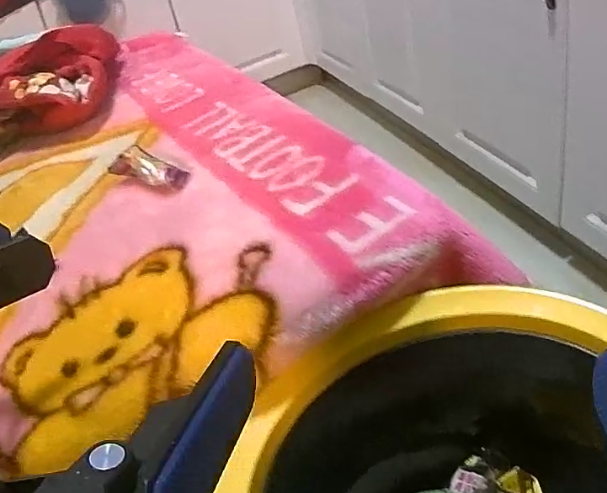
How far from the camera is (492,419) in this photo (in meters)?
0.36

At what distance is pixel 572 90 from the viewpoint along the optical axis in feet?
2.26

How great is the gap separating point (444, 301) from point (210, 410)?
9.29 inches

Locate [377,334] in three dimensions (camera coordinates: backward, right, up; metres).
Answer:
(-0.313, 0.044, -0.054)

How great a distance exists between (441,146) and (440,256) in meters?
1.05

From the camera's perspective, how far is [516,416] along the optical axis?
1.142 ft

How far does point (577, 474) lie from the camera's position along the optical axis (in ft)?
1.11

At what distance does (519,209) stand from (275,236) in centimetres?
90.4

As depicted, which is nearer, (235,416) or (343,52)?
(235,416)

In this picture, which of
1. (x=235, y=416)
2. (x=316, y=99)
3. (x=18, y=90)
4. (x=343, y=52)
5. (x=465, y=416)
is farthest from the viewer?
(x=316, y=99)

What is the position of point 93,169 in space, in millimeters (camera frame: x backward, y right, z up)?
(-485, -214, 72)

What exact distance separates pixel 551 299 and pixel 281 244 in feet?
0.56

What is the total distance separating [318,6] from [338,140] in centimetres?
130.3

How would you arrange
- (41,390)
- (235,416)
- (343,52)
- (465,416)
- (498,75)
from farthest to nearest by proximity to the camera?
(343,52) > (498,75) > (465,416) > (41,390) > (235,416)

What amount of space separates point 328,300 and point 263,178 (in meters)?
0.13

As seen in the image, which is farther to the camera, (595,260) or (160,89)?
(595,260)

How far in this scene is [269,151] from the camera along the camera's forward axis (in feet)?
1.37

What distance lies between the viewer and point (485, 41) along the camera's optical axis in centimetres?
84.1

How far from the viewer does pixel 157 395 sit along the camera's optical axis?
0.862 feet

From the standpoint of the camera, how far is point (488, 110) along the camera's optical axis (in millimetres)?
940

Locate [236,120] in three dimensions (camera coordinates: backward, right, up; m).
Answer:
(-0.478, -0.066, 0.117)

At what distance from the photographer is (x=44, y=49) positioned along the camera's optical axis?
1.872 ft

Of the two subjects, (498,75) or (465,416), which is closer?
(465,416)
